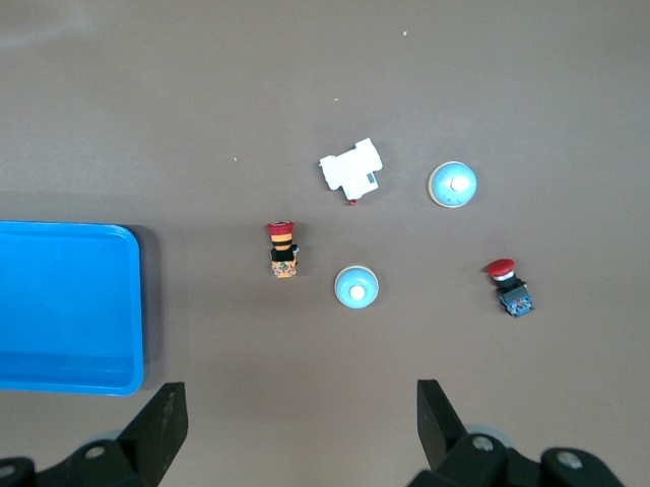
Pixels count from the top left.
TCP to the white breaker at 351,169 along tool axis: 0.381 m
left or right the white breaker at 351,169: right
